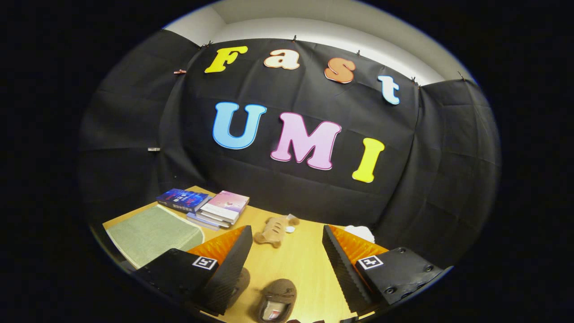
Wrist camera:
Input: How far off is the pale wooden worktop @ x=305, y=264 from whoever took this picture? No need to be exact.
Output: 0.42 m
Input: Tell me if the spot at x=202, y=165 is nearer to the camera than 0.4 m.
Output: nope
